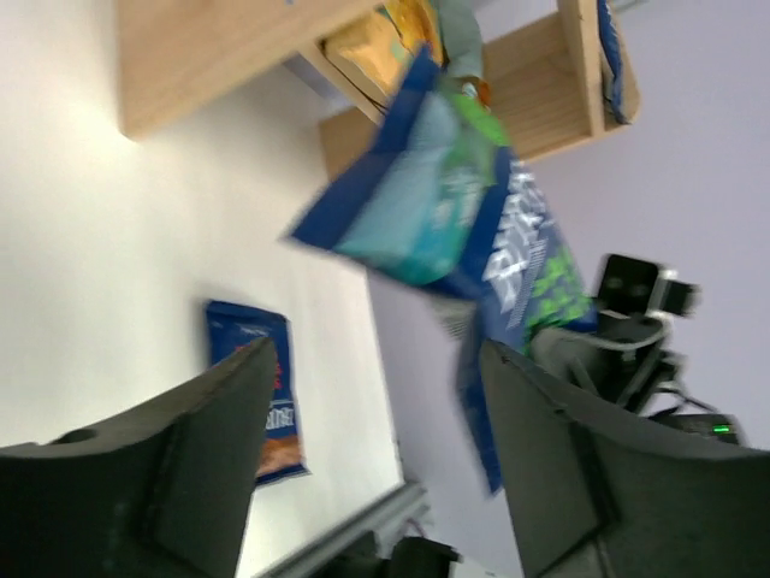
jaw tips to the bag @ column 234, row 324 forward along the approach axis (centimetres) = 21.2
required lateral move for the bag @ column 234, row 324 = left
